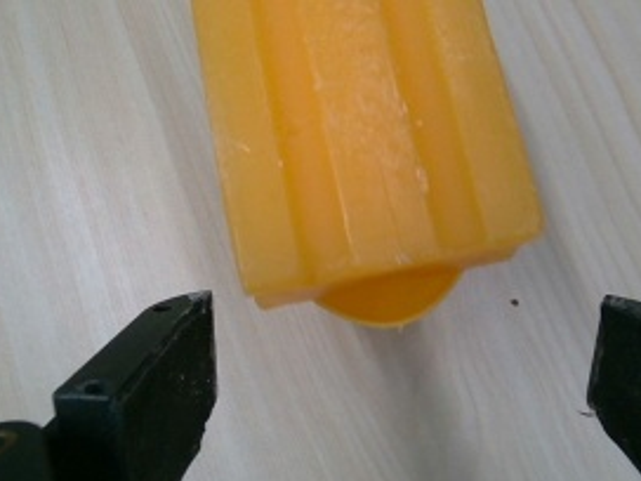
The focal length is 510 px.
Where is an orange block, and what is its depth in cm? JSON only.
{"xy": [380, 192], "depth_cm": 11.4}
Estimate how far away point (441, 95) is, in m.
0.118
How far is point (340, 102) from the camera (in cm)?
11.8
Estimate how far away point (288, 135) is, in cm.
11.6
